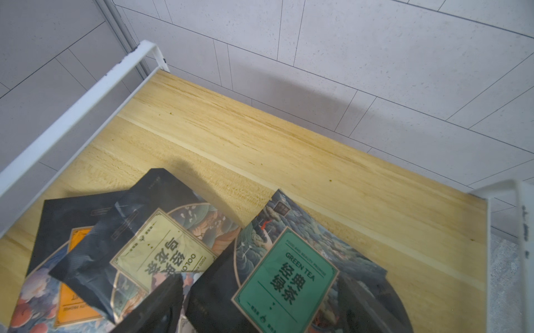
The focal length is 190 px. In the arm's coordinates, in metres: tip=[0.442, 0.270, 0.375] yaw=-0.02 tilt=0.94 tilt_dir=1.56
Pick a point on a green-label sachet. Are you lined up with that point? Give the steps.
Green-label sachet: at (285, 276)
Where the gripper would land if lowered vertically: (259, 283)
Offset right in the image ≈ 0.014 m
Offset up in the image ≈ 0.002 m
Image right, in the arm's axes = (cos(yaw), sin(yaw)) = (cos(-0.02), sin(-0.02)) = (1.000, -0.020)
Image up, in the arm's axes = (-sin(yaw), cos(yaw)) = (0.020, 1.000)
Move = offset right × image right + offset up × image up = 0.014 × (1.000, -0.020) + 0.002 × (0.020, 1.000) = (0.014, 0.002) m
New position = tip + move = (0.442, 0.270) + (0.014, 0.002) = (0.456, 0.272) m
Distance to move = √(0.014² + 0.002²) = 0.014 m
Lined up (within 0.02 m)? 0.014 < 0.02, so yes
